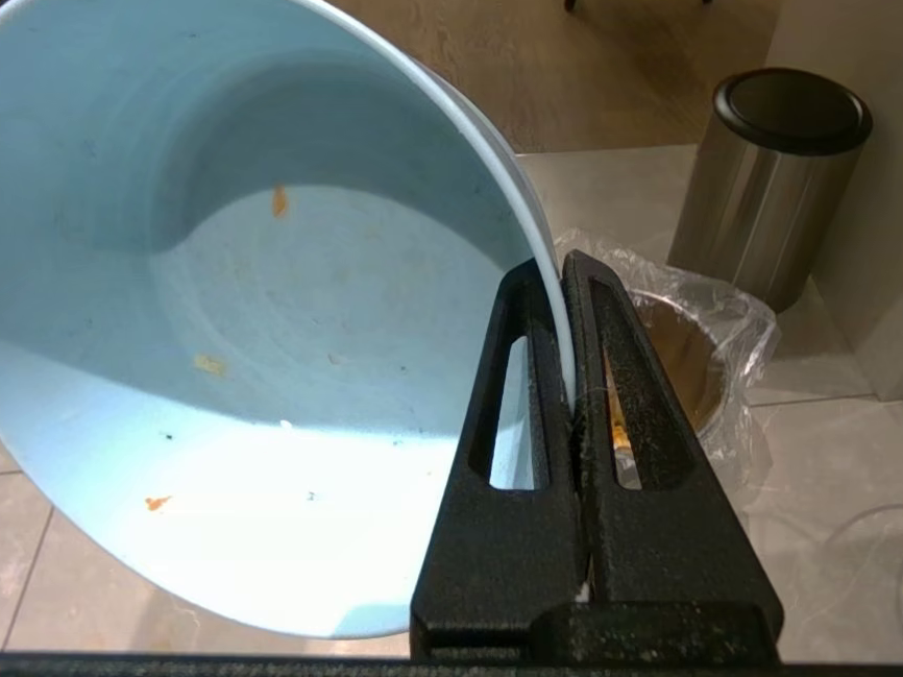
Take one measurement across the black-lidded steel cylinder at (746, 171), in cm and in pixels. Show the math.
True span ≈ 19.6 cm
Opposite edges: (698, 150), (834, 209)
Span in pixels = √((834 − 698)² + (209 − 150)²) = 148 px
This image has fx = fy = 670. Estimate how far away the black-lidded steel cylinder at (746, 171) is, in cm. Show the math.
Depth = focal length × true span ÷ span in pixels = 670 × 19.6 ÷ 148 = 88.7 cm
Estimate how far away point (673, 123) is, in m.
1.456
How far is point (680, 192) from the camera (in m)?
1.272
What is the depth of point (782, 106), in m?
0.893
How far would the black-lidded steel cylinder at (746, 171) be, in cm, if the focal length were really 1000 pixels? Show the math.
Depth = focal length × true span ÷ span in pixels = 1000 × 19.6 ÷ 148 = 132.4 cm
